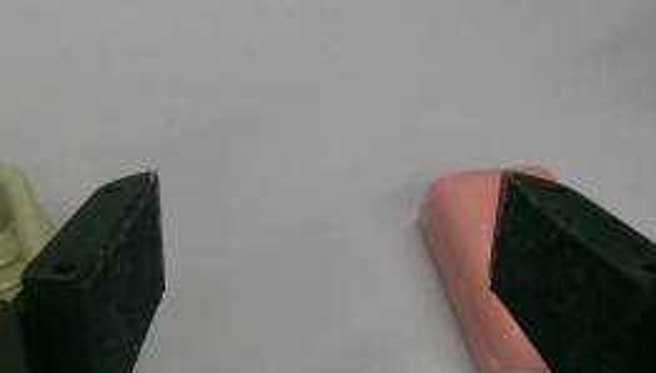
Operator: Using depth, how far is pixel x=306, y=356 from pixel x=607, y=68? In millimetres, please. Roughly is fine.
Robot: About 238 millimetres.
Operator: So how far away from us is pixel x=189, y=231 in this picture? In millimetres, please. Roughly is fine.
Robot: About 214 millimetres.
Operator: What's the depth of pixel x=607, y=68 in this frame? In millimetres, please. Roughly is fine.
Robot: About 315 millimetres.
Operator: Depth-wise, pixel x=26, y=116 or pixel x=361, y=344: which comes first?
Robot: Pixel x=361, y=344.
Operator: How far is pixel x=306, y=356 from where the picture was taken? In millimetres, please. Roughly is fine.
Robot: About 191 millimetres.
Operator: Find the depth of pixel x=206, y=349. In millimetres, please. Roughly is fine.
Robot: About 187 millimetres.
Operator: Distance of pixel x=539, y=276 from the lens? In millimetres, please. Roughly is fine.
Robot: About 91 millimetres.
